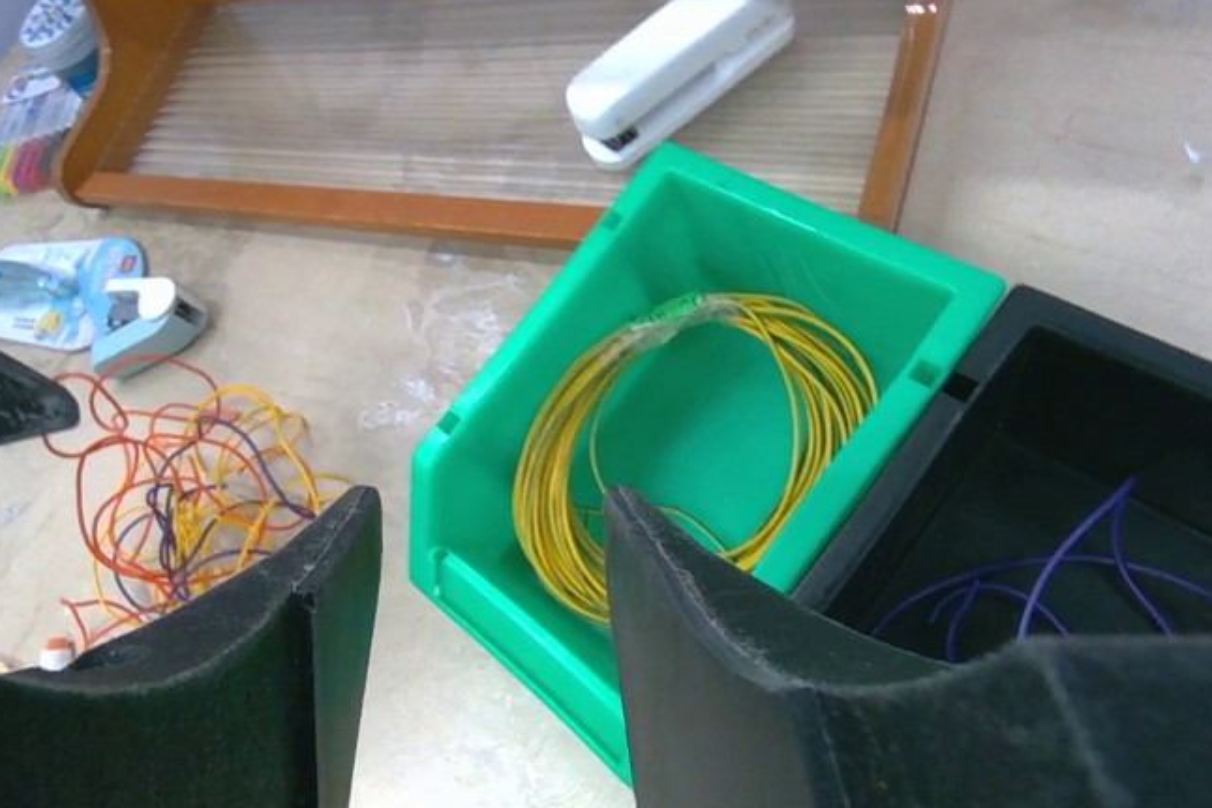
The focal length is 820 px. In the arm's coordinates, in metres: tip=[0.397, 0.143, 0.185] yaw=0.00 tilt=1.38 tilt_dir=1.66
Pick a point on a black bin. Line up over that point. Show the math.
Black bin: pixel (1077, 417)
Spot straight below the gripper: (688, 659)
Gap right in the image ≈ 0.128 m
Gap up in the image ≈ 0.051 m
Image right, in the arm's axes = (cos(yaw), sin(yaw)) = (cos(0.00), sin(0.00)) = (1.000, 0.000)
Image up, in the arm's axes = (-sin(yaw), cos(yaw)) = (0.000, 1.000)
Move = gap right × image right + gap up × image up = 0.128 × (1.000, 0.000) + 0.051 × (0.000, 1.000) = (0.128, 0.051) m
Goal = tip + move = (0.397, 0.143) + (0.128, 0.051) = (0.525, 0.194) m
Distance to move = √(0.128² + 0.051²) = 0.138 m
Lined up before the move (within 0.02 m)? 0.138 ≥ 0.02, so no
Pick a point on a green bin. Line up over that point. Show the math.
Green bin: pixel (708, 233)
Spot straight below the gripper: (688, 659)
Gap right in the image ≈ 0.034 m
Gap up in the image ≈ 0.138 m
Image right, in the arm's axes = (cos(yaw), sin(yaw)) = (cos(0.00), sin(0.00)) = (1.000, 0.000)
Image up, in the arm's axes = (-sin(yaw), cos(yaw)) = (0.000, 1.000)
Move = gap right × image right + gap up × image up = 0.034 × (1.000, 0.000) + 0.138 × (0.000, 1.000) = (0.034, 0.138) m
Goal = tip + move = (0.397, 0.143) + (0.034, 0.138) = (0.431, 0.281) m
Distance to move = √(0.034² + 0.138²) = 0.142 m
Lined up before the move (within 0.02 m)? 0.142 ≥ 0.02, so no
